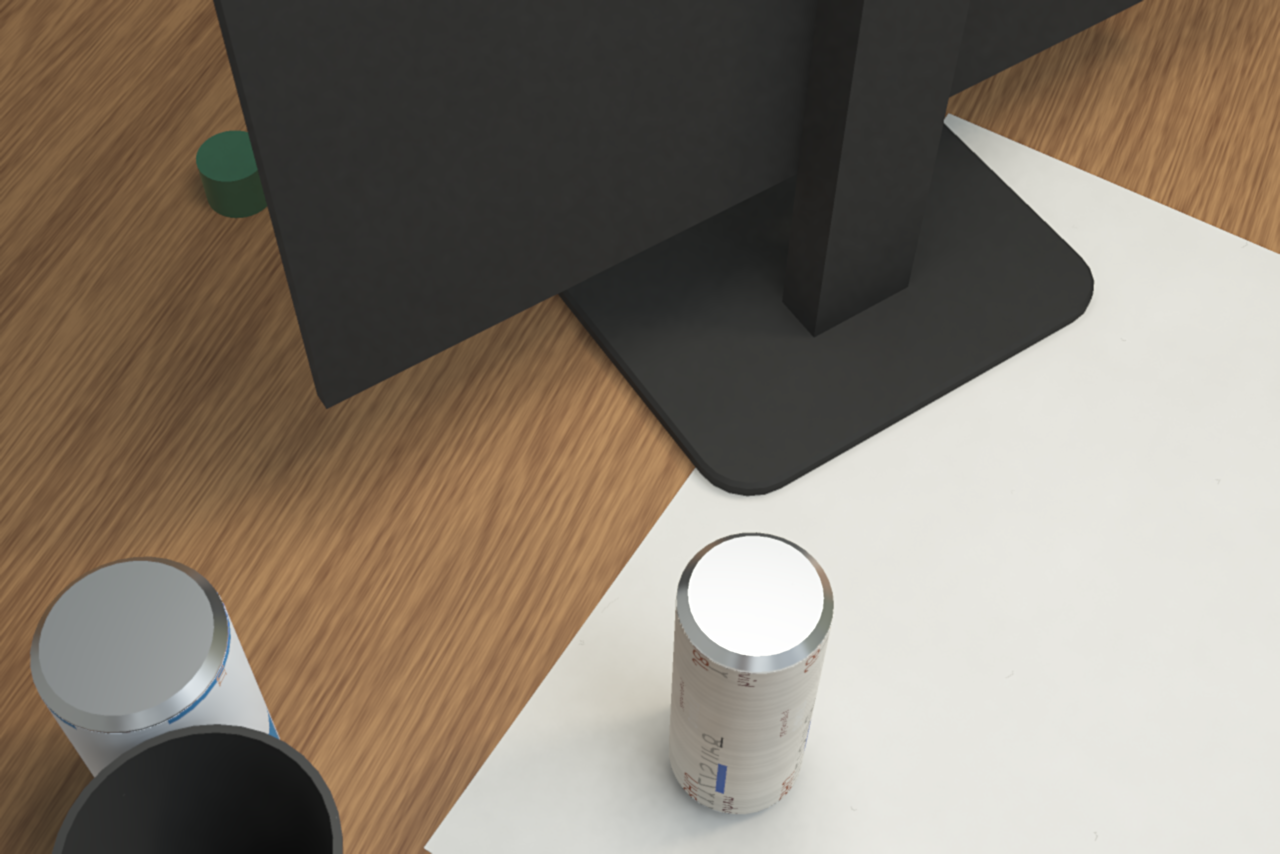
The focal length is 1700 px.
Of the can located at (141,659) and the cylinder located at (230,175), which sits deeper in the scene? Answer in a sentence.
Measured from the camera, the farther of the can located at (141,659) and the cylinder located at (230,175) is the cylinder.

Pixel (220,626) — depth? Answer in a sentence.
The camera is separated from pixel (220,626) by 57.6 cm.

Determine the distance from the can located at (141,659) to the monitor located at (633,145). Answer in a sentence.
A string stretched from the can located at (141,659) to the monitor located at (633,145) would measure 25.8 cm.

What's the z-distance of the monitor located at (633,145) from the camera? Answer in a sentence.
In camera coordinates, the monitor located at (633,145) has a depth of 64.5 cm.

